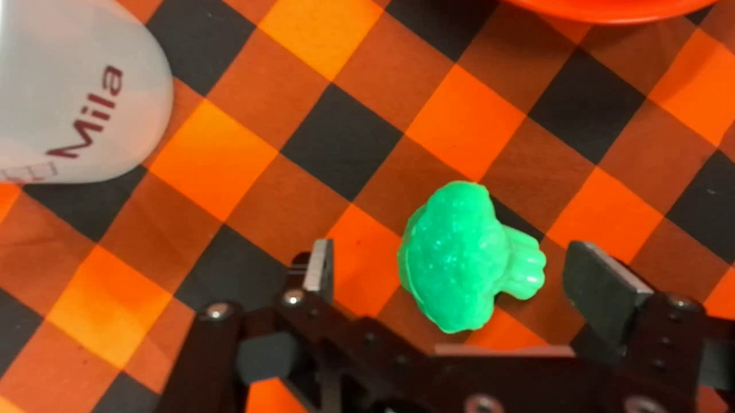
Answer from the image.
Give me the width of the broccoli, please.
1.9 inches

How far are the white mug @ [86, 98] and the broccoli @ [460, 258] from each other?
5.4 inches

